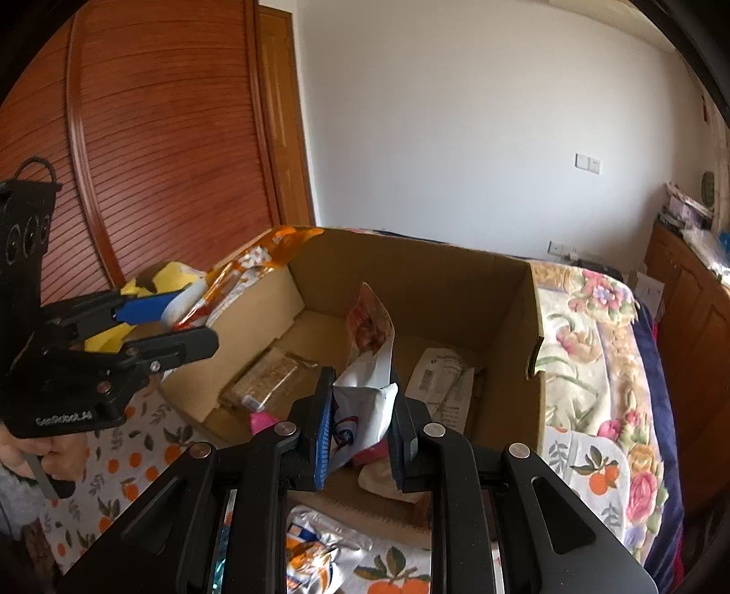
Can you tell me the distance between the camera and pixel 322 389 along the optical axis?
99 mm

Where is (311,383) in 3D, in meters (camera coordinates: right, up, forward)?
(-0.049, -0.085, 0.286)

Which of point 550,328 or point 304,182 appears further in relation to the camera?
point 304,182

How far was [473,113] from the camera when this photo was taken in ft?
4.162

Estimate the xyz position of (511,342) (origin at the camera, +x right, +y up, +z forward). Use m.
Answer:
(0.130, -0.034, 0.212)

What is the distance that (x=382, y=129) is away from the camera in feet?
5.207

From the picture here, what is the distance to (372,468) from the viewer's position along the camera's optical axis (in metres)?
0.192

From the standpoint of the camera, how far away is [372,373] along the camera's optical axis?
0.333 ft

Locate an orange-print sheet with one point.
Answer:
(137, 461)

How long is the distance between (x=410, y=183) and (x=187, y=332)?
6.079 feet

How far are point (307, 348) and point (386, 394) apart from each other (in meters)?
0.257

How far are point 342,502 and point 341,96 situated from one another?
207.5 centimetres

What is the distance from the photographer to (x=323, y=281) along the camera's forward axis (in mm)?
350

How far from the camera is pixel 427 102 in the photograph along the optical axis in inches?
53.22

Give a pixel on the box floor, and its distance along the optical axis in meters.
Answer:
(323,333), 0.355 meters

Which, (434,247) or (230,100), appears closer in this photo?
(434,247)

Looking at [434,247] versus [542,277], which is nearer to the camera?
[434,247]

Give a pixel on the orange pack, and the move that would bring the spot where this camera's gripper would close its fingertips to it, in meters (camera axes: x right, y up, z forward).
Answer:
(255, 269), offset (-0.065, 0.057, 0.037)

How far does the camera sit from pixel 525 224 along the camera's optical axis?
4.945 ft

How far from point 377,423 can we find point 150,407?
0.328 metres
